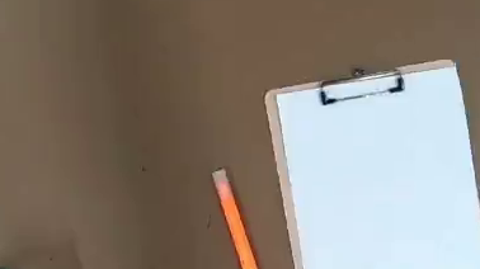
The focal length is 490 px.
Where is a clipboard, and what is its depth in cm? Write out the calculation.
Pixel: (382, 207)
Edges: (287, 222), (478, 190)
Size in pixels = sqrt((478 - 287)^2 + (222 - 190)^2) = 194 px
True size ≈ 22.4 cm
Depth = focal length * true size / size in pixels = 490 * 22.4 / 194 = 56.6 cm
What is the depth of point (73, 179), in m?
0.582
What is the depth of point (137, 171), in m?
0.581
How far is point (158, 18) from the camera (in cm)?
58.4
